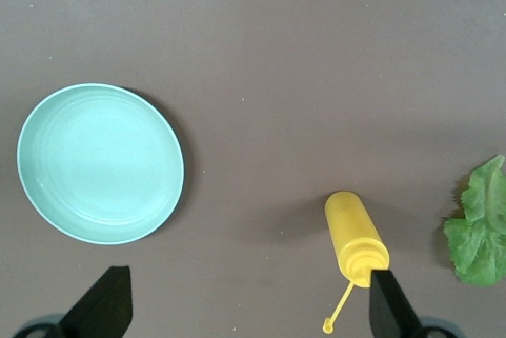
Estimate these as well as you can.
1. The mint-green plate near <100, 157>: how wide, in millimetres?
Roughly 196 millimetres.
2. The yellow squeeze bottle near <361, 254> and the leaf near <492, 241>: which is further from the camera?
The leaf is further away.
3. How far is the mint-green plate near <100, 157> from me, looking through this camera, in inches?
About 19.6 inches from the camera.
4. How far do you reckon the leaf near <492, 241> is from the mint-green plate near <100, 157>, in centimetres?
Roughly 50.1 centimetres in a straight line.
